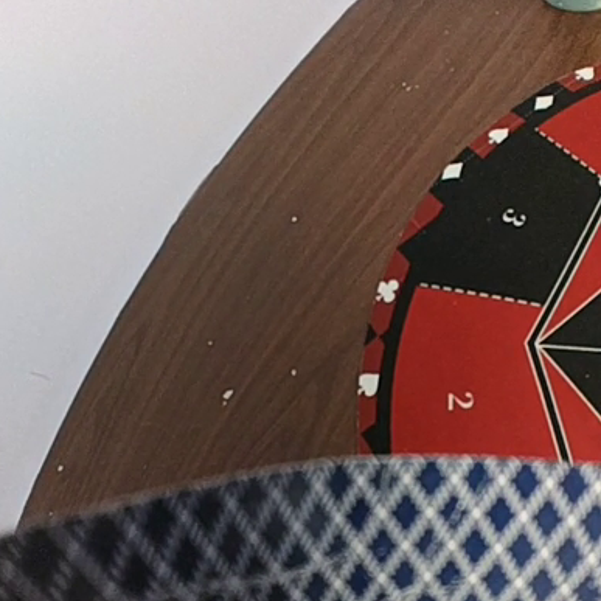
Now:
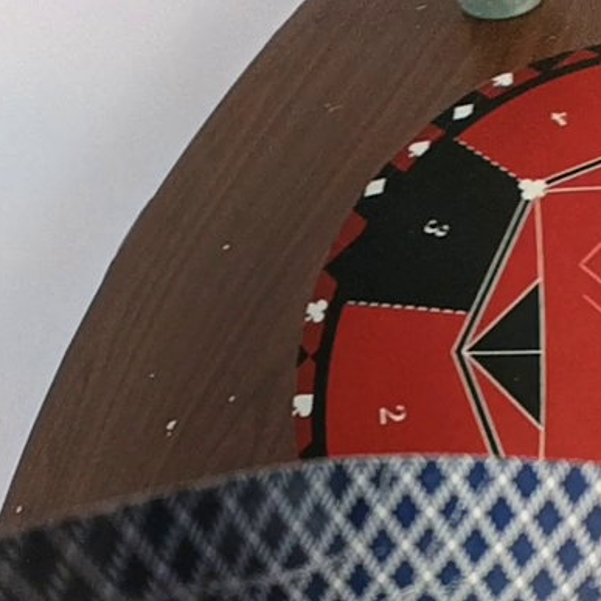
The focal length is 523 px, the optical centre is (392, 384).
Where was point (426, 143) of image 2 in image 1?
[505, 131]
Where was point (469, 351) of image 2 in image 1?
[542, 344]
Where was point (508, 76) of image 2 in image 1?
[589, 71]
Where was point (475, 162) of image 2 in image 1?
[556, 154]
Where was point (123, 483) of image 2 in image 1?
[173, 449]
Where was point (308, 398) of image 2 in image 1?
[374, 378]
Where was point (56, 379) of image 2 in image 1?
[108, 340]
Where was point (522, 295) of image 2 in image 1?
[597, 293]
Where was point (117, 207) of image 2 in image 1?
[181, 171]
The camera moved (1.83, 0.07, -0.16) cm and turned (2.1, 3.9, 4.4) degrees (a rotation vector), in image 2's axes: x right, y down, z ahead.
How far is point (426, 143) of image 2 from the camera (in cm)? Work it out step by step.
Same point in image 1: (505, 131)
Lens distortion: too large to triangulate
Depth by eye ~ 33.0 cm
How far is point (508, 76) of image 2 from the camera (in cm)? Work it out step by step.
Same point in image 1: (589, 71)
Lens distortion: too large to triangulate
Depth by eye ~ 32.4 cm
